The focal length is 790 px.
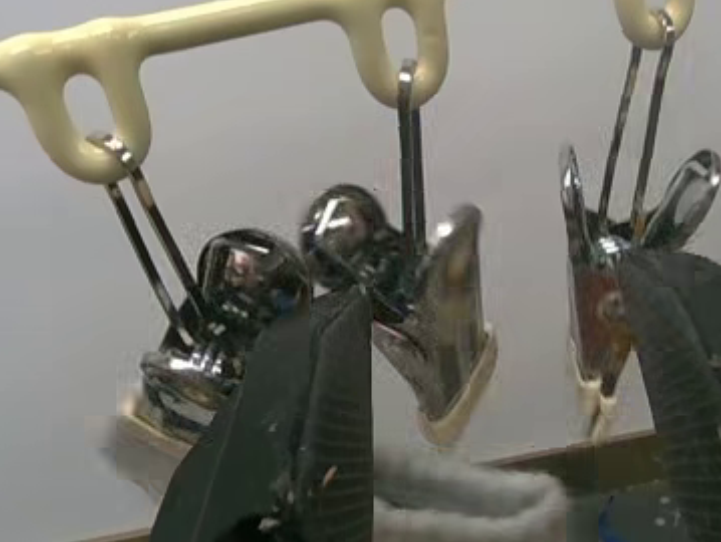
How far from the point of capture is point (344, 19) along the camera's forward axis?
0.576ft

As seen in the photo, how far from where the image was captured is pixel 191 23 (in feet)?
0.537

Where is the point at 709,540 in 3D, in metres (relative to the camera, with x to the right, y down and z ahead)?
(0.034, 0.026, 0.074)

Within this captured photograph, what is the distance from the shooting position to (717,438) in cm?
7.0

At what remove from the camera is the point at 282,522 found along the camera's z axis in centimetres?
6.8

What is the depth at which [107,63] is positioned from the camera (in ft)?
0.518

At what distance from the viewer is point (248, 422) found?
3.00 inches

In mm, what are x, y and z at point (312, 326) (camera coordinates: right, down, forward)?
(-5, 6, 90)

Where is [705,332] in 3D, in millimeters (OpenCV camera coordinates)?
(34, 6, 75)

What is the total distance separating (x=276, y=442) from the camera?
73 millimetres

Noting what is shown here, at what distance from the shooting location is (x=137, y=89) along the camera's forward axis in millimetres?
167

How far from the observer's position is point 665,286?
0.085 metres
